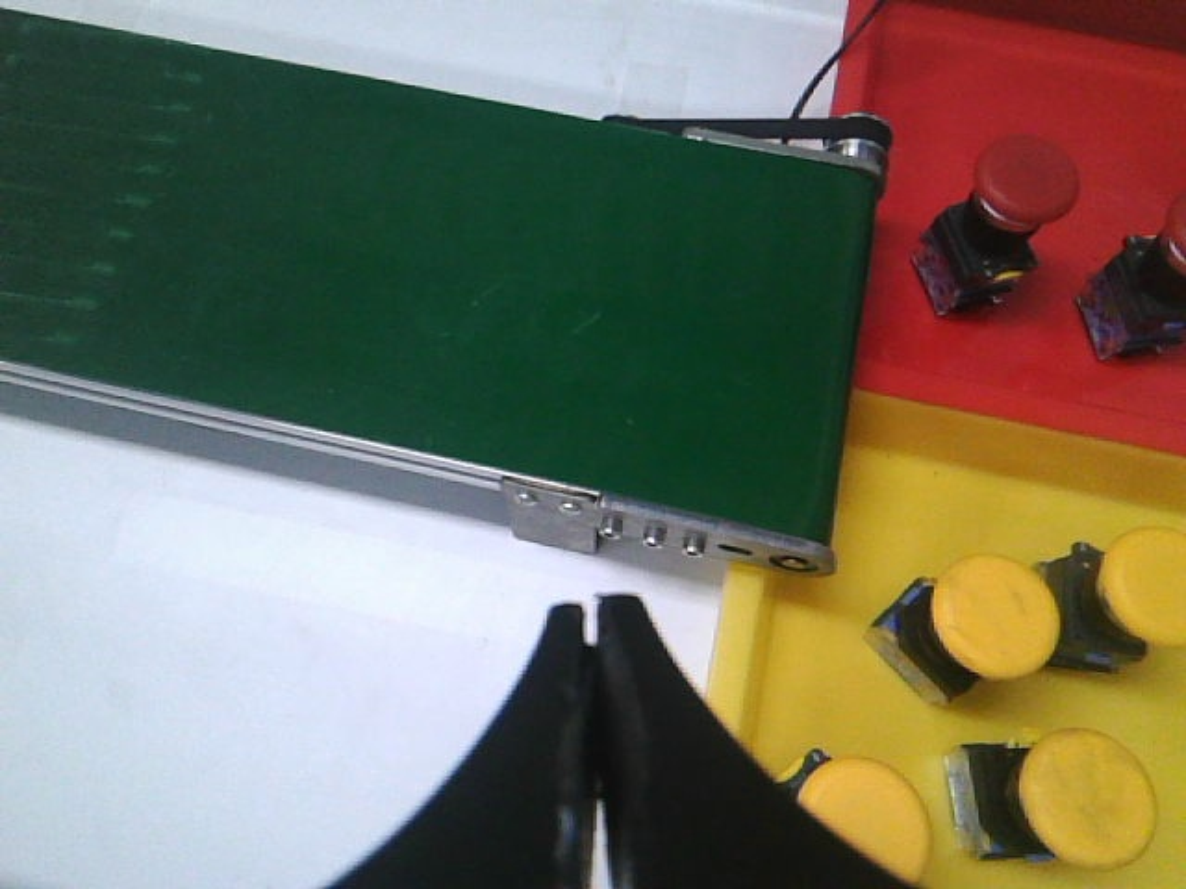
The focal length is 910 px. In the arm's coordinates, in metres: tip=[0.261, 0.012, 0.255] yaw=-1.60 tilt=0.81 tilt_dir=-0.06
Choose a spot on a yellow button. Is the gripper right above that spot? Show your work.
Yellow button: pixel (1088, 804)
Where the gripper would land: (592, 797)
Offset right in the picture ≈ 0.139 m
Offset up in the picture ≈ -0.009 m
Picture right, in the arm's axes = (cos(yaw), sin(yaw)) = (cos(-1.60), sin(-1.60)) = (-0.029, -1.000)
Picture up, in the arm's axes = (-sin(yaw), cos(yaw)) = (1.000, -0.029)
Move = offset right × picture right + offset up × picture up = 0.139 × (-0.029, -1.000) + (-0.009) × (1.000, -0.029) = (-0.013, -0.139) m
Target = tip + move = (0.261, 0.012) + (-0.013, -0.139) = (0.248, -0.127) m
Length of the move = √((-0.013)² + (-0.139)²) = 0.140 m
Lined up (within 0.02 m)? 0.140 ≥ 0.02, so no
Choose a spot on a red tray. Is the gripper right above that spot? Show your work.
Red tray: pixel (970, 73)
Where the gripper would land: (592, 797)
Offset right in the picture ≈ 0.193 m
Offset up in the picture ≈ 0.327 m
Picture right, in the arm's axes = (cos(yaw), sin(yaw)) = (cos(-1.60), sin(-1.60)) = (-0.029, -1.000)
Picture up, in the arm's axes = (-sin(yaw), cos(yaw)) = (1.000, -0.029)
Move = offset right × picture right + offset up × picture up = 0.193 × (-0.029, -1.000) + 0.327 × (1.000, -0.029) = (0.321, -0.202) m
Target = tip + move = (0.261, 0.012) + (0.321, -0.202) = (0.582, -0.190) m
Length of the move = √(0.321² + (-0.202)²) = 0.379 m
Lined up (within 0.02 m)? 0.379 ≥ 0.02, so no
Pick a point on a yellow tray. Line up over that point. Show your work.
Yellow tray: pixel (940, 486)
Where the gripper would land: (592, 797)
Offset right in the picture ≈ 0.144 m
Offset up in the picture ≈ 0.114 m
Picture right, in the arm's axes = (cos(yaw), sin(yaw)) = (cos(-1.60), sin(-1.60)) = (-0.029, -1.000)
Picture up, in the arm's axes = (-sin(yaw), cos(yaw)) = (1.000, -0.029)
Move = offset right × picture right + offset up × picture up = 0.144 × (-0.029, -1.000) + 0.114 × (1.000, -0.029) = (0.110, -0.147) m
Target = tip + move = (0.261, 0.012) + (0.110, -0.147) = (0.371, -0.135) m
Length of the move = √(0.110² + (-0.147)²) = 0.184 m
Lined up before moving (within 0.02 m)? 0.184 ≥ 0.02, so no
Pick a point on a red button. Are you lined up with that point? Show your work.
Red button: pixel (1023, 180)
Where the gripper would land: (592, 797)
Offset right in the picture ≈ 0.161 m
Offset up in the picture ≈ 0.202 m
Picture right, in the arm's axes = (cos(yaw), sin(yaw)) = (cos(-1.60), sin(-1.60)) = (-0.029, -1.000)
Picture up, in the arm's axes = (-sin(yaw), cos(yaw)) = (1.000, -0.029)
Move = offset right × picture right + offset up × picture up = 0.161 × (-0.029, -1.000) + 0.202 × (1.000, -0.029) = (0.197, -0.167) m
Target = tip + move = (0.261, 0.012) + (0.197, -0.167) = (0.458, -0.155) m
Length of the move = √(0.197² + (-0.167)²) = 0.258 m
Lined up (within 0.02 m)? 0.258 ≥ 0.02, so no
